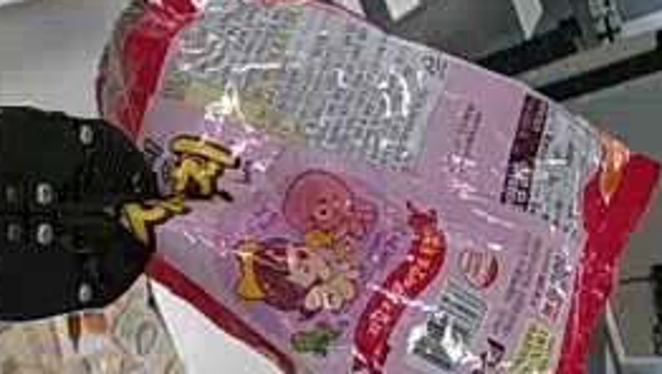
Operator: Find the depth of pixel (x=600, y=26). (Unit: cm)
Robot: Roughly 1265 centimeters.
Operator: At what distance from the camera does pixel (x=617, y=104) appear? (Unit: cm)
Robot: Roughly 190 centimeters.
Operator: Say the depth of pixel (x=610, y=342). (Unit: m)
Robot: Roughly 6.18 meters.
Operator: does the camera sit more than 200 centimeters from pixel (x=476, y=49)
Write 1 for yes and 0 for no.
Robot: 1
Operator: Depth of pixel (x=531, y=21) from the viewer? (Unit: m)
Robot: Roughly 6.67 meters.
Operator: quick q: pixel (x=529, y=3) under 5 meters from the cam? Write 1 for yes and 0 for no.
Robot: 0
